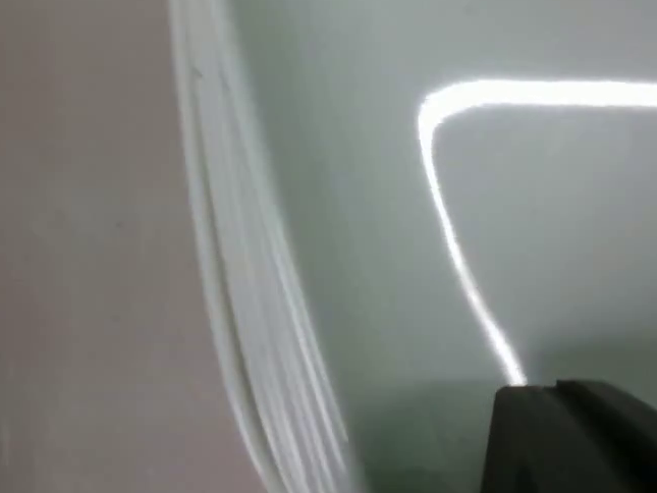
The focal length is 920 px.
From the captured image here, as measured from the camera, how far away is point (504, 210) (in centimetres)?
15.6

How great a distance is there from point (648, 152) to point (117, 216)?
3.57 inches

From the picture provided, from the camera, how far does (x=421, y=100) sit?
155 mm

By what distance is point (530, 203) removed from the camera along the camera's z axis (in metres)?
0.16

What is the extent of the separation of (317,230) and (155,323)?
37mm

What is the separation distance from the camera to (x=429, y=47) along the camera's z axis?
15.4 centimetres

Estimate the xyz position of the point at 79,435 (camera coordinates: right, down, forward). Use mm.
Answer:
(-45, 35, 165)

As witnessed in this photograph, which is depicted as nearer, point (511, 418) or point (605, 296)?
point (511, 418)

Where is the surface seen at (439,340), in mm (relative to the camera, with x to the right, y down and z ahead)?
(18, 15, 153)

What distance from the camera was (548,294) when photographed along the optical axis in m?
0.16

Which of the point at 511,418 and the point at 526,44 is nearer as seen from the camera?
the point at 511,418

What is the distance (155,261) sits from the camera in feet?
0.54

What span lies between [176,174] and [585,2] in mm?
75

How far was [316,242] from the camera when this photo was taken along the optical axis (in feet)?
0.50

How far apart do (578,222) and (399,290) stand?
0.03 metres

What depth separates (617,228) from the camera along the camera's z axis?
0.16m

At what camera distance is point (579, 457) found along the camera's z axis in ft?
0.33

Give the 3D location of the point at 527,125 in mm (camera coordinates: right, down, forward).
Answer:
(32, -20, 158)

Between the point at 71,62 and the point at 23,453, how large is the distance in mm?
72
